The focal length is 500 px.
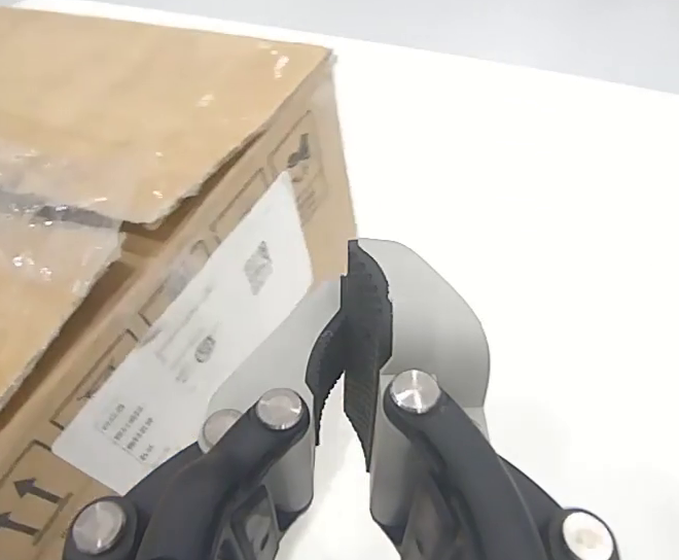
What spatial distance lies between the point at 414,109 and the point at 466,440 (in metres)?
0.412

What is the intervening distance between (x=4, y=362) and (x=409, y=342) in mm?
117

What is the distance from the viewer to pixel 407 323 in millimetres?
98

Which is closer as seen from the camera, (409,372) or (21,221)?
(409,372)

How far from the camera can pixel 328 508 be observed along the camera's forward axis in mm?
260

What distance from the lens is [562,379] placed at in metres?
0.281

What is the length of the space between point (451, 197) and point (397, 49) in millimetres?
221

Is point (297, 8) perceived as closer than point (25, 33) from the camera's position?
No

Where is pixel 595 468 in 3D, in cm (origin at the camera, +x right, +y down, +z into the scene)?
(13.2, 10.0, 25.0)

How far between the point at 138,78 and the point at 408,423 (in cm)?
19.9

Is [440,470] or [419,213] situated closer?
[440,470]

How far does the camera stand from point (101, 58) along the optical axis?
229mm

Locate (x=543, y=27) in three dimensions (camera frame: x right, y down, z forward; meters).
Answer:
(0.689, -0.862, 1.650)

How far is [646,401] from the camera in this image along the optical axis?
26.6 centimetres

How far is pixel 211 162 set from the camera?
0.172 m

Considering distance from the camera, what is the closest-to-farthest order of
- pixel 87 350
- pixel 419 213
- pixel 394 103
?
pixel 87 350, pixel 419 213, pixel 394 103

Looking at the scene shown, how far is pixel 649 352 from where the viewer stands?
0.927 ft

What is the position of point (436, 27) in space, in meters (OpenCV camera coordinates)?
(0.331, -0.887, 1.722)

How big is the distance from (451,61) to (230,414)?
481 millimetres

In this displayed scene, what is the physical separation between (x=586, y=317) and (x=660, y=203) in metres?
0.121

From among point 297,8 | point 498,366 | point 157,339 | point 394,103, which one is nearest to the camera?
point 157,339

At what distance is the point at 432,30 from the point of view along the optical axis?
67.30 inches

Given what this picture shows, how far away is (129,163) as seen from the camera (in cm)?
17.8
